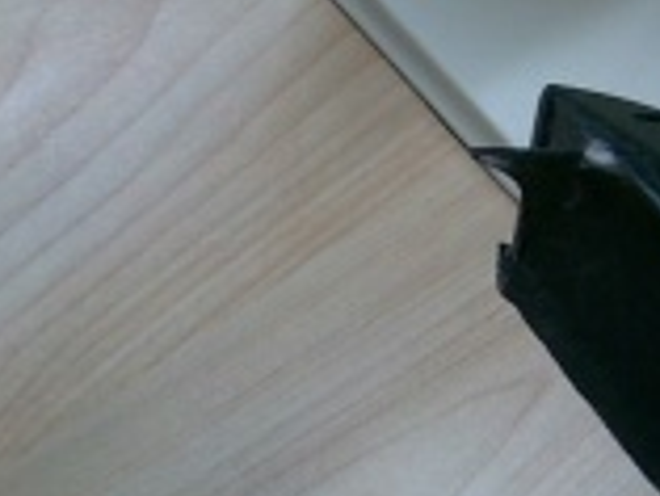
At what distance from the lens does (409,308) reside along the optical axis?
21.2 cm

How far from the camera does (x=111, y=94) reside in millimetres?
208

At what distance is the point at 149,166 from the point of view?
0.204 m

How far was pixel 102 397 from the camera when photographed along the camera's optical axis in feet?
0.596

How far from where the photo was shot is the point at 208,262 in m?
0.200

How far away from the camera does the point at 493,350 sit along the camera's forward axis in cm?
21.5

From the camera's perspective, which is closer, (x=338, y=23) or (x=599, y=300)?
(x=599, y=300)

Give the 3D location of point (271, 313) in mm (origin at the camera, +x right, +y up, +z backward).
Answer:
(-13, -14, -201)

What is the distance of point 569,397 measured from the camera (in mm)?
217

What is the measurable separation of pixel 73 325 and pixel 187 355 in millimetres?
24

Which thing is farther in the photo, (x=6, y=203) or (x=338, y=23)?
(x=338, y=23)

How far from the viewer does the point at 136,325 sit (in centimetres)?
18.9

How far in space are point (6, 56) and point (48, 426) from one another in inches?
3.41

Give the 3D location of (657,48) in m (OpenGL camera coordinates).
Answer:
(0.081, 0.052, -0.251)

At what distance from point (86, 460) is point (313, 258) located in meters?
0.067

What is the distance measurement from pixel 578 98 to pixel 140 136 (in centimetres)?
12.3

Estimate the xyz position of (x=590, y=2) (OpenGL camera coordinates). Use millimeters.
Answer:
(65, 64, -250)

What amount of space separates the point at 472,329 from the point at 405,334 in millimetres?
16

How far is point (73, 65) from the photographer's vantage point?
20.7 cm

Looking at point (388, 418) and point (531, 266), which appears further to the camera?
point (388, 418)

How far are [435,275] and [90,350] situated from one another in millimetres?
80

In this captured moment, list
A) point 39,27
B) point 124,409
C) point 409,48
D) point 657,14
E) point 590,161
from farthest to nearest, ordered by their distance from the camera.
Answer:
point 657,14, point 409,48, point 39,27, point 124,409, point 590,161

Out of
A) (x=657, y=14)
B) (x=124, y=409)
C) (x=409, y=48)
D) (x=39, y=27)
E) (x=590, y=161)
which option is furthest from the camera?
(x=657, y=14)
